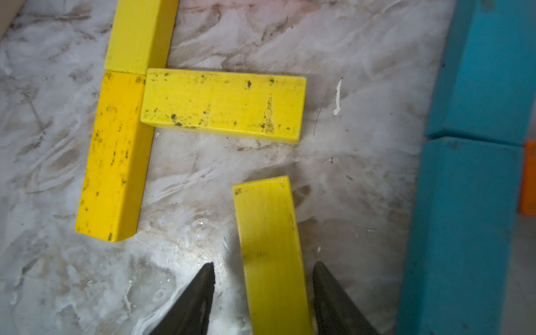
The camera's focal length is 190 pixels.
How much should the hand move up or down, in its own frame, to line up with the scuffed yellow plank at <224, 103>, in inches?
2.8 inches up
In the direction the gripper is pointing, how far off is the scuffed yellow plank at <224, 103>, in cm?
3.8 centimeters
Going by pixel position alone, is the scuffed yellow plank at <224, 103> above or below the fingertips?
above
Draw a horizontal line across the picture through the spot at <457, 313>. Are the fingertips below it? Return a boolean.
false
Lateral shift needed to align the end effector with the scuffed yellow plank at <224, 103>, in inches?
0.9 inches left
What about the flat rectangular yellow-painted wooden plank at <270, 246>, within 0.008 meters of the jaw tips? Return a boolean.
false
